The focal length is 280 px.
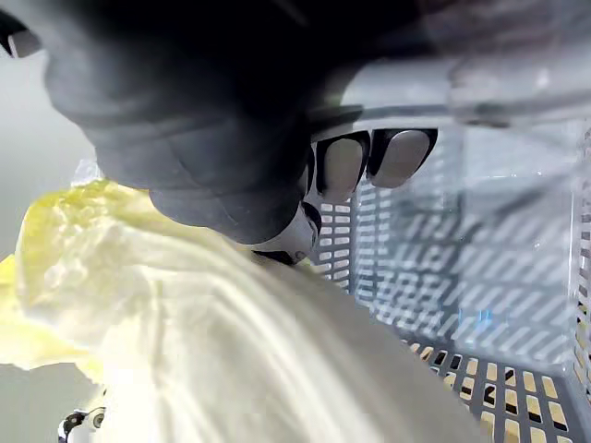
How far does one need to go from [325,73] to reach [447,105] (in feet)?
0.099

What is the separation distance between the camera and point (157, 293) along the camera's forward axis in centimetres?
10.5

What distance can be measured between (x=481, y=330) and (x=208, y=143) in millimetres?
343

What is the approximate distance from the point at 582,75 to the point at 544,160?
275 millimetres

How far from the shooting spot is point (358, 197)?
38.0 centimetres

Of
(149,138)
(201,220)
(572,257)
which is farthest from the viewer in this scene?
(572,257)

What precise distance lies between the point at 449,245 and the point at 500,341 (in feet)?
0.350

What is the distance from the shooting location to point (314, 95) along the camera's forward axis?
0.218 feet

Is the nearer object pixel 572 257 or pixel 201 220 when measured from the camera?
pixel 201 220

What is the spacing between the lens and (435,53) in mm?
60

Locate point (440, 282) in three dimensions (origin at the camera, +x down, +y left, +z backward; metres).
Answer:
(0.059, -0.174, -0.318)

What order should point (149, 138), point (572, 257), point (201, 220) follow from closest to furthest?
1. point (149, 138)
2. point (201, 220)
3. point (572, 257)

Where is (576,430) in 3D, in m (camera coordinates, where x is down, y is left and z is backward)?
(0.141, -0.203, -0.186)

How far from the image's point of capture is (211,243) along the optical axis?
0.352 ft

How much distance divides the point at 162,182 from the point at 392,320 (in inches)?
13.64

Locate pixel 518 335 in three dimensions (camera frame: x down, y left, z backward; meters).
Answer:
(0.103, -0.228, -0.273)

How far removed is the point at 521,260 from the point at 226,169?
1.066ft

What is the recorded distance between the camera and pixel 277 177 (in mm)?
70

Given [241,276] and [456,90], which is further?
[241,276]

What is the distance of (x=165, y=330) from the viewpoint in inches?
3.80

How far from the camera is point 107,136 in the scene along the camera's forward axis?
5.5 centimetres

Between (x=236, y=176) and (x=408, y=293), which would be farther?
(x=408, y=293)

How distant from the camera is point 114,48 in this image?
0.130ft
